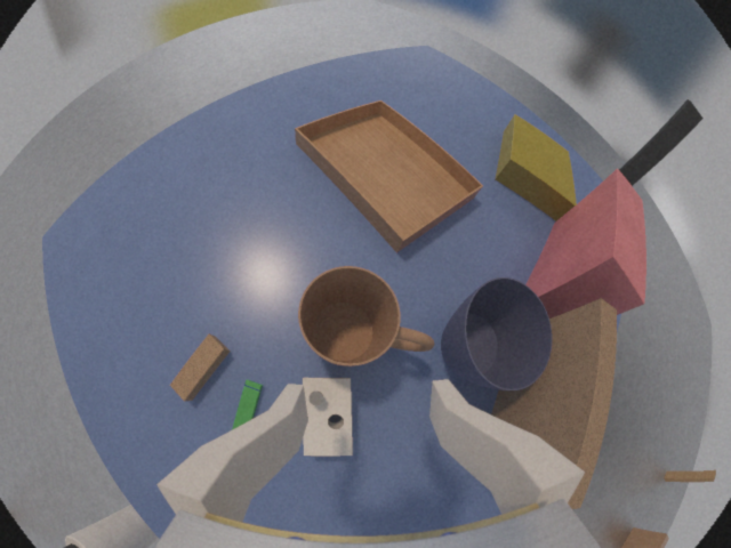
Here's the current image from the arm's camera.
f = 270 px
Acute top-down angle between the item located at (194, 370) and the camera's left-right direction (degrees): 55
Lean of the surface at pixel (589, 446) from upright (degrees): 89
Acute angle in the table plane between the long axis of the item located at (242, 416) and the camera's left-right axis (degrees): 76
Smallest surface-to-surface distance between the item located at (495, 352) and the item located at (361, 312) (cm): 1.8
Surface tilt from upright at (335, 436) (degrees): 90
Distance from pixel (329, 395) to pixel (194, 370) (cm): 13.4
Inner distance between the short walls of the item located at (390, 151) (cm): 22.0
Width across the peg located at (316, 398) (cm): 1.2
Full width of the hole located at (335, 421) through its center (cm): 1.4
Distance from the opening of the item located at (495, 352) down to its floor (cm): 7.7
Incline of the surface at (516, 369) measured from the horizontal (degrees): 80
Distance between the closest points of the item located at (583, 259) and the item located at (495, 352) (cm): 3.2
